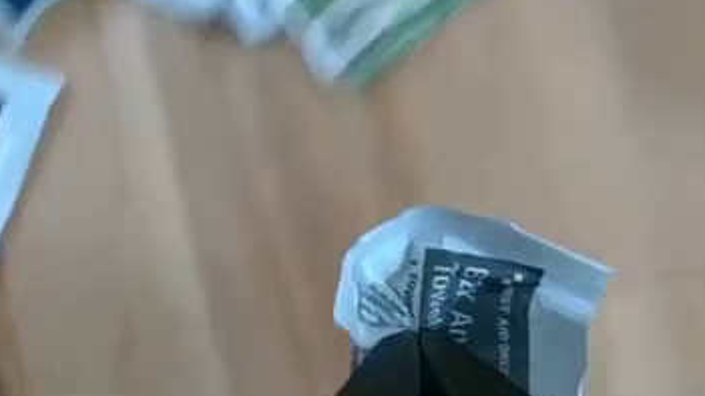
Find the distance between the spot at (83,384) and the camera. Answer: 14.5cm.
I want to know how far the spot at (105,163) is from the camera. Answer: 14.9cm.
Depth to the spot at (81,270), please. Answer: 14.7cm.
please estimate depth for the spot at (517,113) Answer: 15.0cm.
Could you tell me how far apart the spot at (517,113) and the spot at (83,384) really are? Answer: 11.6cm.
